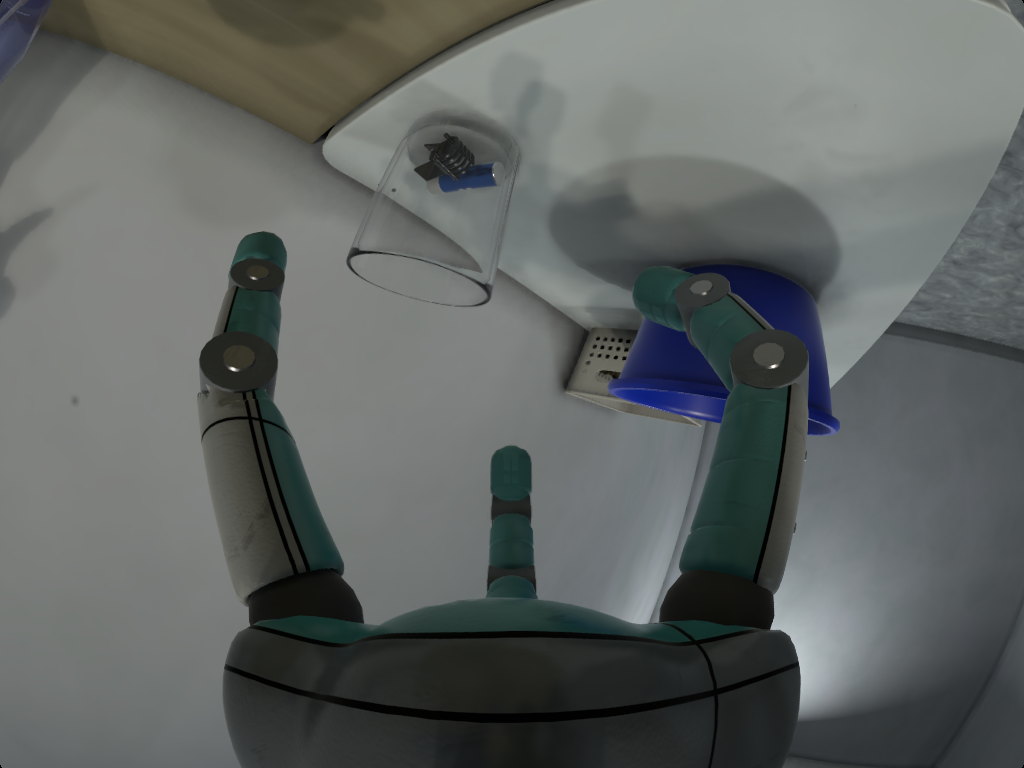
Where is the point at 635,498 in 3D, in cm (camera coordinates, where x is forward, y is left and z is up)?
(99.2, -34.0, -31.6)

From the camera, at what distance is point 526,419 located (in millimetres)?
508

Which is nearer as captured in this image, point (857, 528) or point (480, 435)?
point (480, 435)

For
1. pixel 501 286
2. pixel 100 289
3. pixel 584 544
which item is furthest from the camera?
pixel 584 544

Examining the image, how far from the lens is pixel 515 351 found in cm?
46.8

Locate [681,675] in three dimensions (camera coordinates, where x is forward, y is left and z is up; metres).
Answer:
(0.027, -0.016, -0.028)

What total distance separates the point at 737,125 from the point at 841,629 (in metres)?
2.377

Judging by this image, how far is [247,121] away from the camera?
7.16 inches

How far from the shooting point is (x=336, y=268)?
27.0 cm

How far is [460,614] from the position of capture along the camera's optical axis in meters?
0.030

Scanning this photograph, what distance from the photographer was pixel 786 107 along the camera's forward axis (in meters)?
0.102

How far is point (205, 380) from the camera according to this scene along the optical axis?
0.057 meters

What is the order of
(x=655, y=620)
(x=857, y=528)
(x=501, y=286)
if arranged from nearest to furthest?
(x=501, y=286) → (x=857, y=528) → (x=655, y=620)

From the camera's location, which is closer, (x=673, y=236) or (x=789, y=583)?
(x=673, y=236)

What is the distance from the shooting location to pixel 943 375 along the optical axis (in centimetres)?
108.9

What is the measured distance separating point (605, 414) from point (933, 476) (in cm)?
203.1

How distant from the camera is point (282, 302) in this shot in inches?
9.45

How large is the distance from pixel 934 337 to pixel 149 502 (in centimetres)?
268.7

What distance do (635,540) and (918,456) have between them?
1679mm

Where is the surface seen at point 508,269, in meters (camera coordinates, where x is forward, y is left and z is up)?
(0.404, 0.004, 0.124)

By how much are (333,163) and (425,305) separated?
0.156 m

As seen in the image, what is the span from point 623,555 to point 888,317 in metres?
0.973

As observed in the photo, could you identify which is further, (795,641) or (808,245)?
(795,641)
